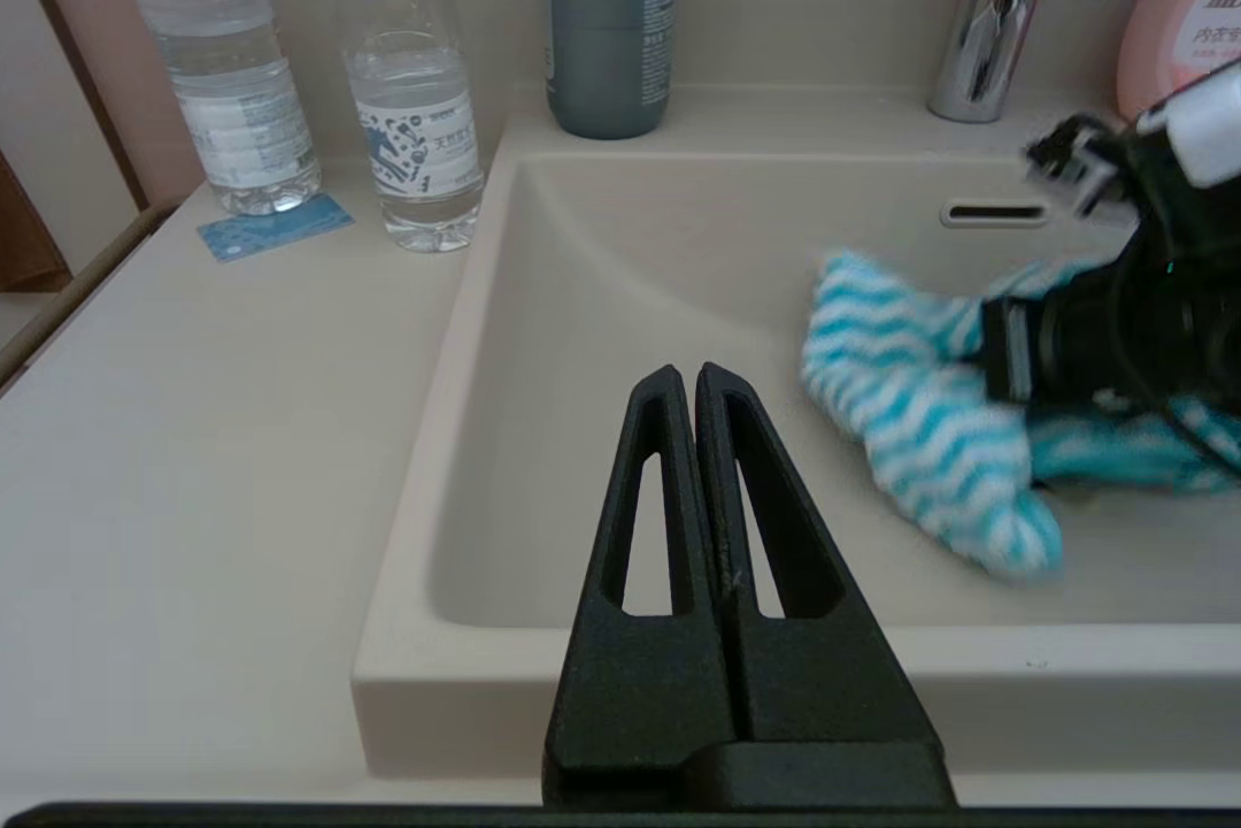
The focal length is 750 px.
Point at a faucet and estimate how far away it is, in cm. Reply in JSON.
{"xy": [981, 82], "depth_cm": 47.4}
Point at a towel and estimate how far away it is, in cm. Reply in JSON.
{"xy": [961, 452], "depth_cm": 34.7}
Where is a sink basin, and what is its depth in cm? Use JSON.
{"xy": [1155, 665], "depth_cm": 19.4}
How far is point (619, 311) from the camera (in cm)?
47.4
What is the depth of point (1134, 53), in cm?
46.7
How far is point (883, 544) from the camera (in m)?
0.387
